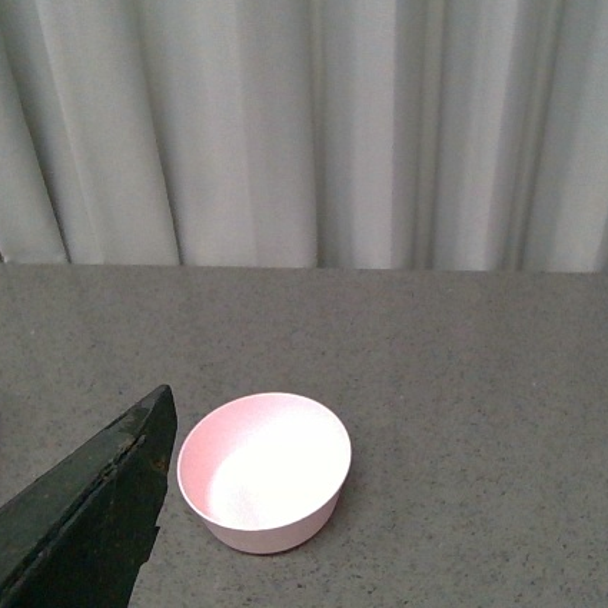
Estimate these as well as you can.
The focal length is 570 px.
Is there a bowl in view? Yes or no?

yes

